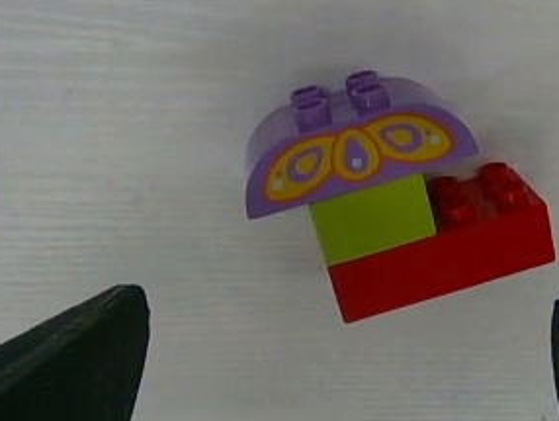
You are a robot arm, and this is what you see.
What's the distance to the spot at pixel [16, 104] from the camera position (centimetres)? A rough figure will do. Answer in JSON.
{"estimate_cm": 22}

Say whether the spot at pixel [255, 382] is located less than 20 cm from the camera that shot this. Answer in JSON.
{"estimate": false}

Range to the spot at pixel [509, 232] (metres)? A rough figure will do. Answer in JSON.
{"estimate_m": 0.21}

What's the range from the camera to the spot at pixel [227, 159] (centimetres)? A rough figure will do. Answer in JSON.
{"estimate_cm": 23}

